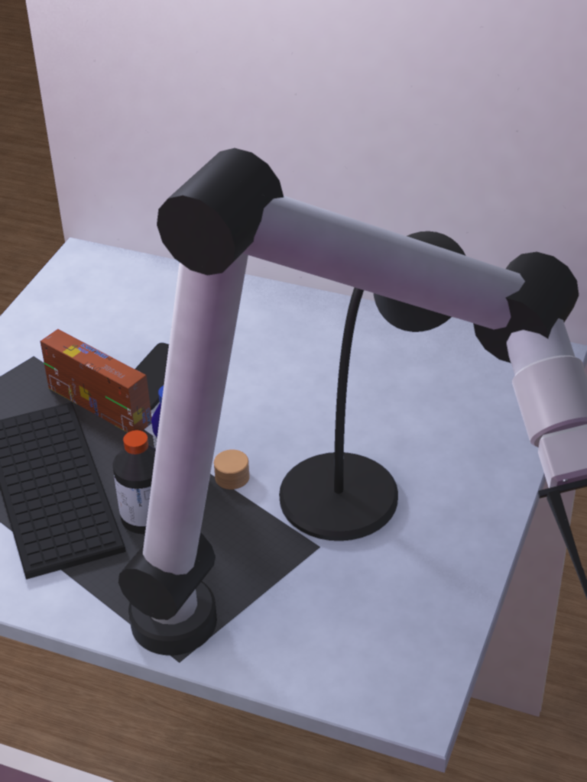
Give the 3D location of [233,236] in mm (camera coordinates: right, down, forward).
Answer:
(-51, -132, 1159)

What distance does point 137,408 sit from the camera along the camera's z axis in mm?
1892

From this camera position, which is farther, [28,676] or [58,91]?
[28,676]

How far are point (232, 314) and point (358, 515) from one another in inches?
22.19

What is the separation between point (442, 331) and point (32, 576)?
738 mm

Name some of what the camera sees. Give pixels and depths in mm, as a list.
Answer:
- cylinder (231, 469): 1815 mm
- keyboard (54, 492): 1816 mm

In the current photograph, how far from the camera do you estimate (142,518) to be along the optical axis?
1754 mm

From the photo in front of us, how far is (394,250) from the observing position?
126.0 cm

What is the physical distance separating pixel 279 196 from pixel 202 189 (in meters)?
0.082

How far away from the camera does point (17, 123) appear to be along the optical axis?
444.1cm

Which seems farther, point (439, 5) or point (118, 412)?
point (118, 412)

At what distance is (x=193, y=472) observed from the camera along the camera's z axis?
1423mm

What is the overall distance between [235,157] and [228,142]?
2.857ft

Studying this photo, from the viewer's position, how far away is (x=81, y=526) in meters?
1.767

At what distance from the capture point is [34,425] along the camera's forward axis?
1913 millimetres

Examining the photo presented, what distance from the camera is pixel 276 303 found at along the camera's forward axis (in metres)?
2.144

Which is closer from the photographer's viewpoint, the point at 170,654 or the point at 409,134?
the point at 170,654

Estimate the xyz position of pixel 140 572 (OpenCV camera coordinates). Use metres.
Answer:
(-0.174, 0.206, 1.547)
